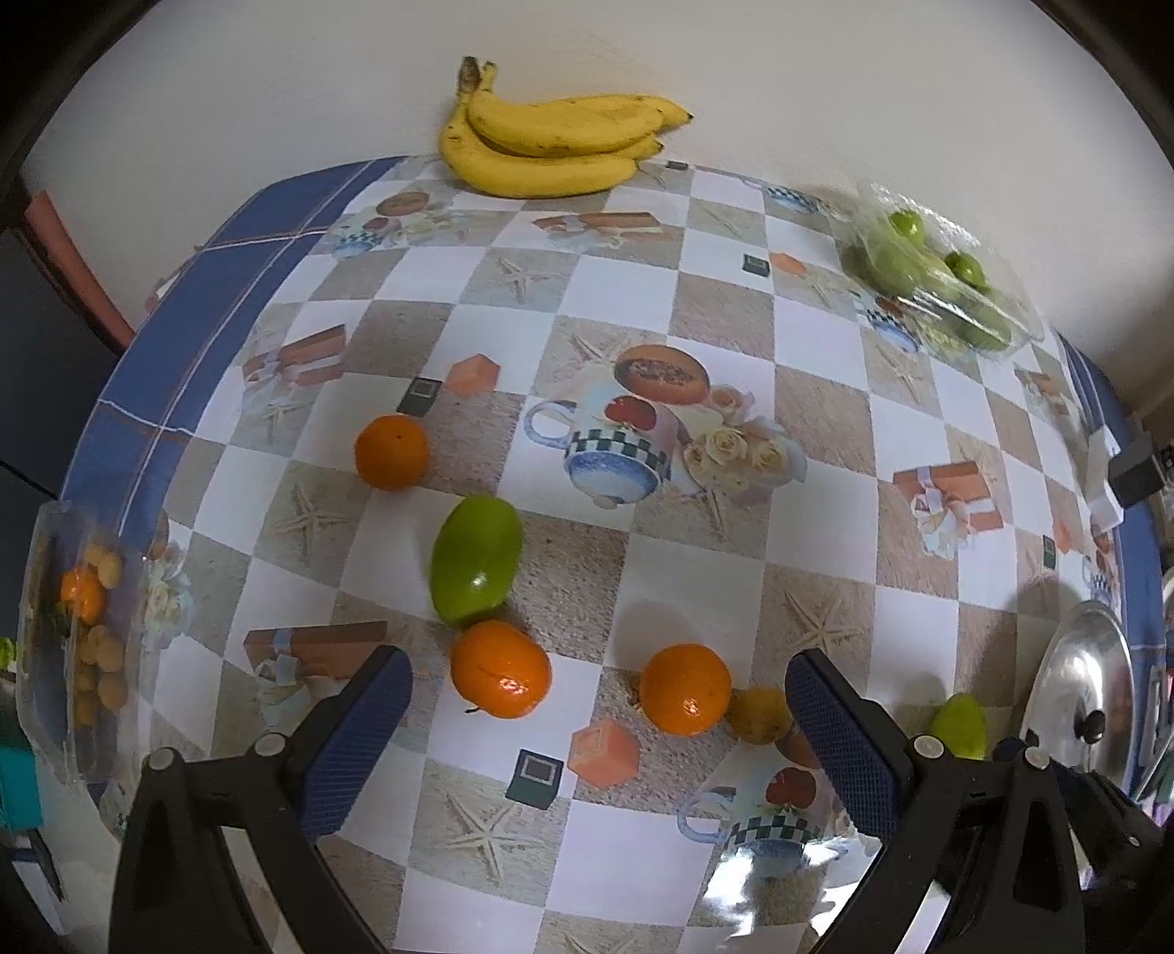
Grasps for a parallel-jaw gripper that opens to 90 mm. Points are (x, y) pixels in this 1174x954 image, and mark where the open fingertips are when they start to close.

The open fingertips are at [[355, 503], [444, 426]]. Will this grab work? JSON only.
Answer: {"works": true}

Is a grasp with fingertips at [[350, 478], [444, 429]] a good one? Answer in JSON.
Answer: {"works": true}

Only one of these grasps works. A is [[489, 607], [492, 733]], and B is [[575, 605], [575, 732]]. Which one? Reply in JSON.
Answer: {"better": "A", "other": "slips"}

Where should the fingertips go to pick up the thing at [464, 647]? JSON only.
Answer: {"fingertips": [[508, 740], [508, 599]]}

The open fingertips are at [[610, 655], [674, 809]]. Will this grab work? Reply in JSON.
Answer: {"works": false, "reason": "slips"}

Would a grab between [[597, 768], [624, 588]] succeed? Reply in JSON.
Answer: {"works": false, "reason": "misses"}

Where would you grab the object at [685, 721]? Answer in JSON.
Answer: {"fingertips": [[665, 755], [690, 621]]}

